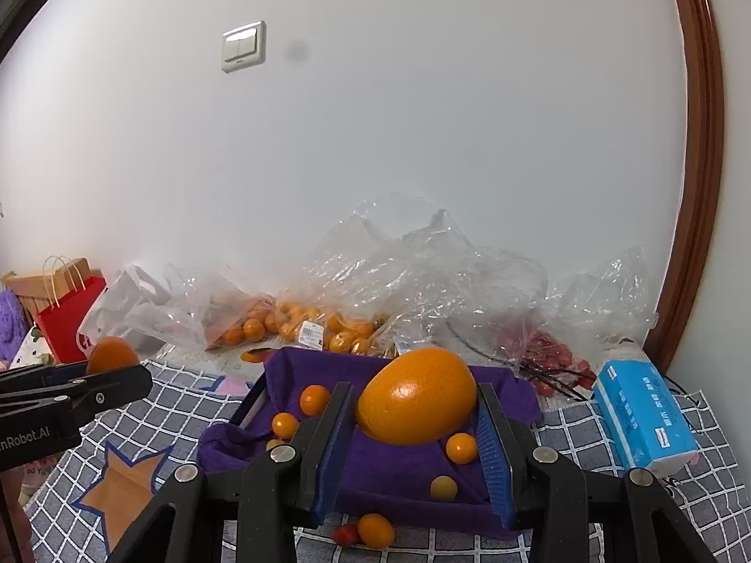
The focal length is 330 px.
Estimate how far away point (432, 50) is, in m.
0.38
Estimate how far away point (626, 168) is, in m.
0.43
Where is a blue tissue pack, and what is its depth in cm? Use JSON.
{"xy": [641, 414], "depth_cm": 29.1}
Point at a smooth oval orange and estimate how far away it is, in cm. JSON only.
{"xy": [416, 404], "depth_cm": 10.0}
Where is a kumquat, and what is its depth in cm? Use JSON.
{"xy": [376, 529], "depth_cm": 24.2}
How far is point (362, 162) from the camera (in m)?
0.48
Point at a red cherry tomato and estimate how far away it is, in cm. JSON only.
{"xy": [345, 534], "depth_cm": 24.2}
